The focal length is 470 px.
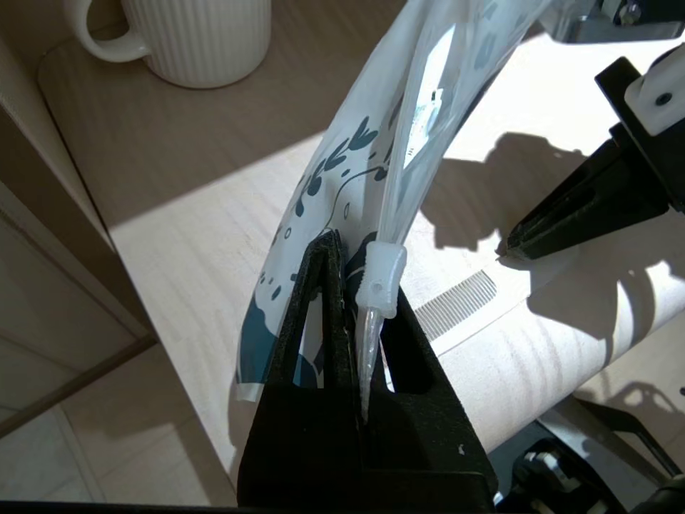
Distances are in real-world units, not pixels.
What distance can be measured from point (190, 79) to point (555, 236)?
0.234 m

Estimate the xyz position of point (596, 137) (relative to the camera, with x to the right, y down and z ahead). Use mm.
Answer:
(170, -80, 327)

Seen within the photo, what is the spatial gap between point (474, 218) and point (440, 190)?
1.03 inches

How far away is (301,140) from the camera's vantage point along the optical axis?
11.59 inches

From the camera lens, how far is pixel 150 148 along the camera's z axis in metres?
0.278

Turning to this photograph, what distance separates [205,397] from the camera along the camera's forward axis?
226mm

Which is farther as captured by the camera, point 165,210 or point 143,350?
point 143,350

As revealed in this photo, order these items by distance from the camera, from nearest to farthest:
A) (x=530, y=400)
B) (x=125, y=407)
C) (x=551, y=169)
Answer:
1. (x=530, y=400)
2. (x=551, y=169)
3. (x=125, y=407)

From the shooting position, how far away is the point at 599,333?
27.6 cm

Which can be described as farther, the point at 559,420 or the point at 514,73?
the point at 559,420

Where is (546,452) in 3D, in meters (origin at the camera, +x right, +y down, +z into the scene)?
(0.339, 0.327, 0.803)

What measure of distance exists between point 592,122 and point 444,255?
154 millimetres

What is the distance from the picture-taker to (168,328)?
0.776 ft

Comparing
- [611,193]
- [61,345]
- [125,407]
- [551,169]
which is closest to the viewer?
[611,193]

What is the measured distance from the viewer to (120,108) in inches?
11.31

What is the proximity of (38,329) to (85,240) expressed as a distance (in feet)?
1.817

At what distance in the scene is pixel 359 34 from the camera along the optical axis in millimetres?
338

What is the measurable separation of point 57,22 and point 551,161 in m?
0.334

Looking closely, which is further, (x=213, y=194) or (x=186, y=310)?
(x=213, y=194)

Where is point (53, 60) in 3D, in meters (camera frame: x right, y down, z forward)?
(-0.192, -0.131, 0.294)

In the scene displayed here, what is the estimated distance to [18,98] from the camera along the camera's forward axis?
0.185 meters

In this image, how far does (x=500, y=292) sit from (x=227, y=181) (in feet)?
0.563

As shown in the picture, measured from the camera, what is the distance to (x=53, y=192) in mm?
184
